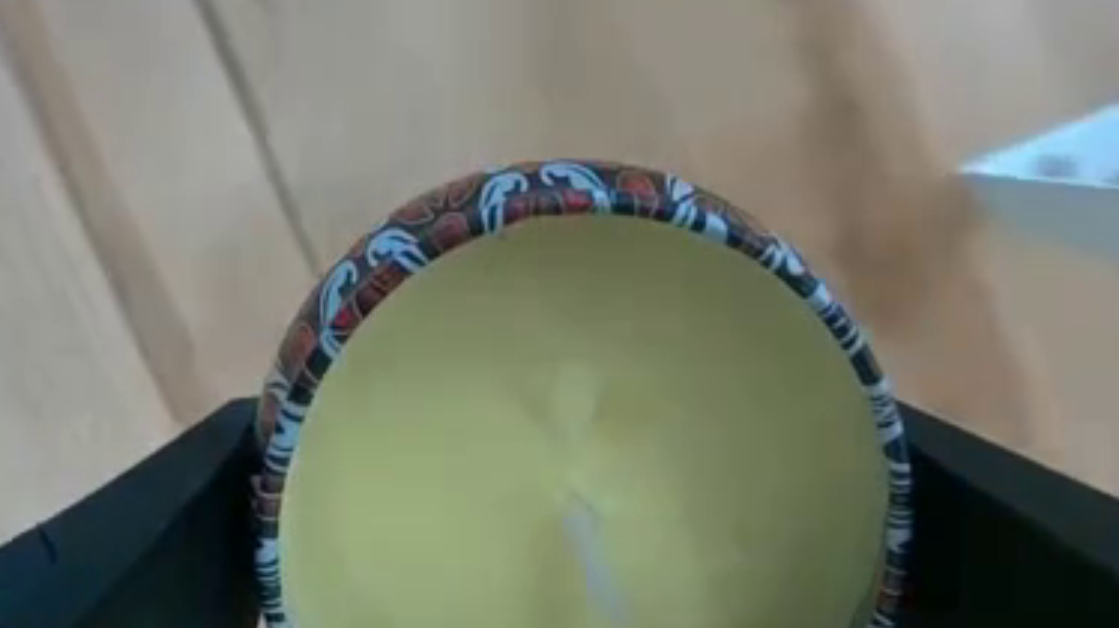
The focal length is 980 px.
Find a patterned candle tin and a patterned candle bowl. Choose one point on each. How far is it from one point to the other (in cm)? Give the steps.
Patterned candle tin: at (486, 201), depth: about 8.3 cm
Patterned candle bowl: at (581, 488), depth: about 9.1 cm
Offset across the image: about 2.8 cm
Depth offset = 9.1 - 8.3 = 0.8 cm
Distance = sqrt(offset across the image^2 + depth offset^2) = sqrt(2.8^2 + 0.8^2) = 2.9 cm
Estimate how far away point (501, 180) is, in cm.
8.5
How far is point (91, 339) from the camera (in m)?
0.222
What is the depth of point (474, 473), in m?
0.090
